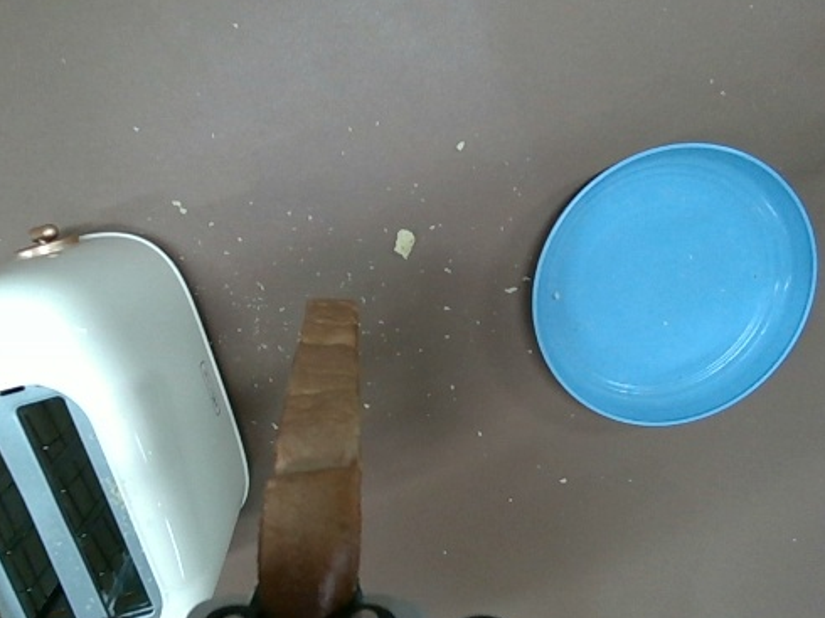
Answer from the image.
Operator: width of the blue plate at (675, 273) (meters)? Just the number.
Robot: 0.198
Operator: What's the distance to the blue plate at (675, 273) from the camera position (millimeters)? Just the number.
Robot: 462
